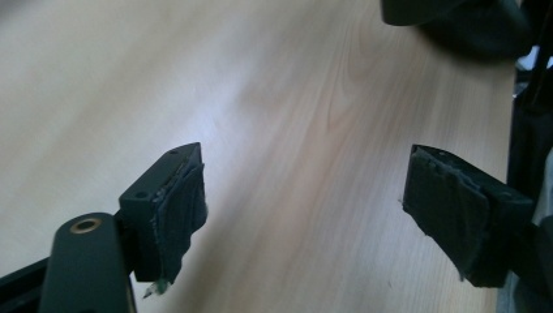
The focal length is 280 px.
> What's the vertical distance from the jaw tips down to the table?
about 49 mm
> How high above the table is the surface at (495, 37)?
about 15 mm
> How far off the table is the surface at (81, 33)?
about 0 mm
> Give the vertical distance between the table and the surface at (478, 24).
about 18 mm
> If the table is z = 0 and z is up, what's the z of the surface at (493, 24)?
about 20 mm
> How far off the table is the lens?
about 153 mm
